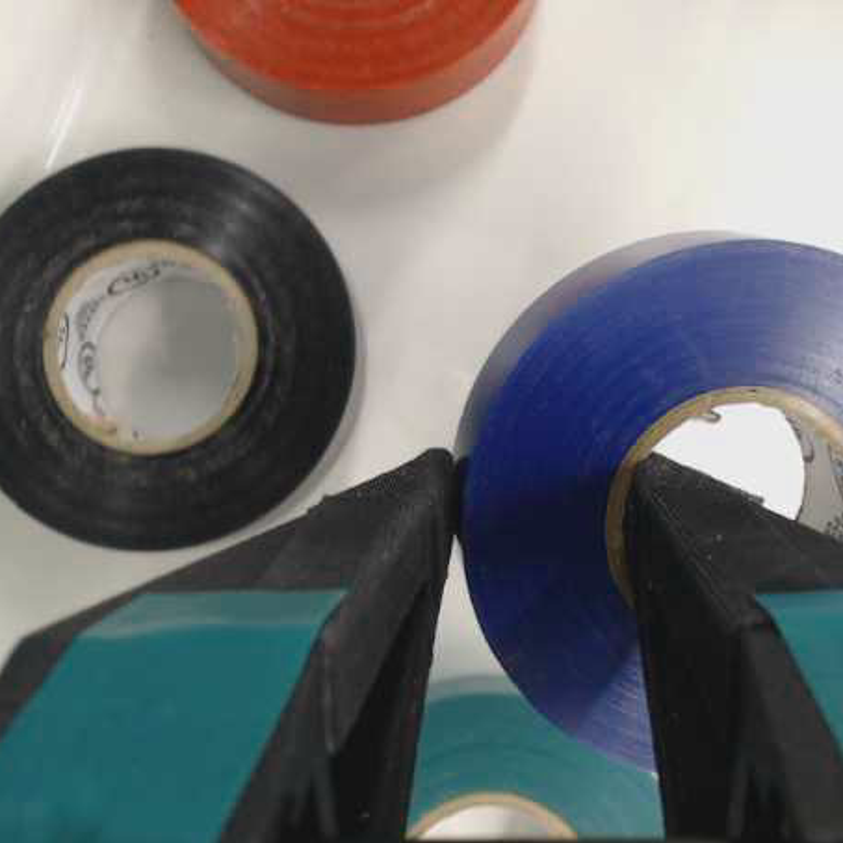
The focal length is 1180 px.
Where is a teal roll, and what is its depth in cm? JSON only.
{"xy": [487, 743], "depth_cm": 19.8}
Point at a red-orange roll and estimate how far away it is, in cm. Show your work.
Position in the image: (325, 60)
Opposite edges: (214, 61), (500, 61)
Apparent size = 500 − 214 = 286 px
Actual size ≈ 5.2 cm
Depth = focal length × actual size ÷ apparent size = 1180 × 5.2 ÷ 286 = 21.5 cm
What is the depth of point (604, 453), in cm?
13.5
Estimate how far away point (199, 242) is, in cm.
19.8
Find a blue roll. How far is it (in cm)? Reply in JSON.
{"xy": [760, 301], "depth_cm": 13.1}
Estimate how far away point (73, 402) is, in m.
0.197
